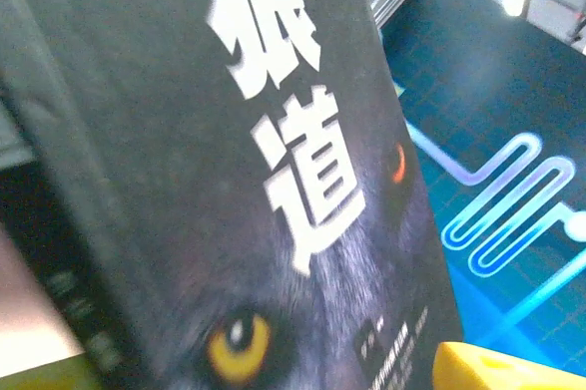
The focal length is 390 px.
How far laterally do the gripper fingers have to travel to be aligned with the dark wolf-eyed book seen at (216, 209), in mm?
Looks like 16 millimetres left.

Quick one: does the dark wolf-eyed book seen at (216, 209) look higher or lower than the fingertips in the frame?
The dark wolf-eyed book seen at (216, 209) is higher in the frame.

